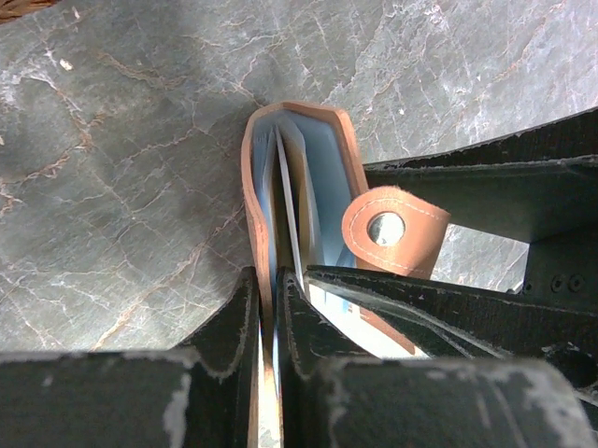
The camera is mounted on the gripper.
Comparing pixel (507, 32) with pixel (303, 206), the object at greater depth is pixel (507, 32).
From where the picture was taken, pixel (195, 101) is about 153 millimeters away.
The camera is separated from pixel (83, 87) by 128 millimeters.
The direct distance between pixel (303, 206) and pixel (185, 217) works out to 59 millimeters.
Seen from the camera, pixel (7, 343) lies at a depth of 137 millimeters.
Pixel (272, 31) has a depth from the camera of 163 millimeters.
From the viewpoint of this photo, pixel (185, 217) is 165 millimeters away.
